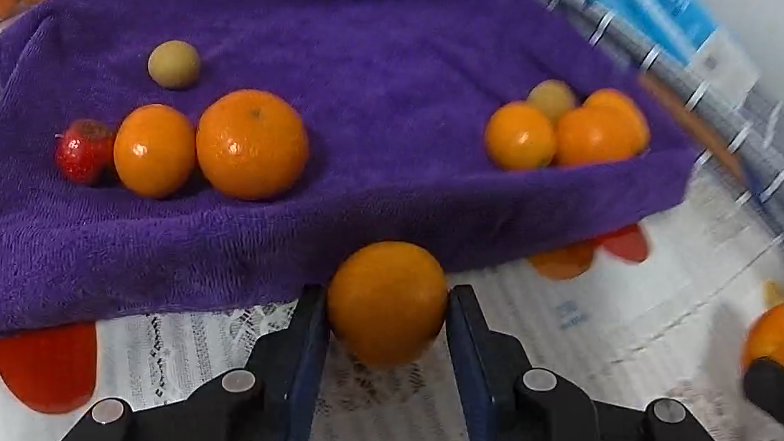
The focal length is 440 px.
To line the strawberry at pixel column 84, row 150 up horizontally with the orange at pixel column 388, row 302 in the image, which way should it slide, left or right? Answer in JSON.
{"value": "right"}

In top-left-origin pixel coordinates, is the y of the small tan fruit at pixel column 174, row 64 minus the y of the strawberry at pixel column 84, row 150 negative or positive? Answer in JSON.
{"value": "negative"}

As the camera sees it, on which side, left or right, is the orange at pixel column 388, row 302 free to be touched without a sideways swipe also catching the strawberry at pixel column 84, row 150? Answer in JSON.
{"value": "right"}

If pixels are streamed from the bottom row upward, does the orange at pixel column 388, row 302 arrive before the small tan fruit at pixel column 174, row 64? Answer in JSON.
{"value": "yes"}

If each object's y is its pixel distance from the top edge of the image, which is farther from zero, the strawberry at pixel column 84, row 150 or the orange at pixel column 388, row 302? Answer in JSON.
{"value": "the orange"}

To centre the small tan fruit at pixel column 174, row 64, which direction would be productive to pan, left or right? Answer in JSON.
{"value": "left"}

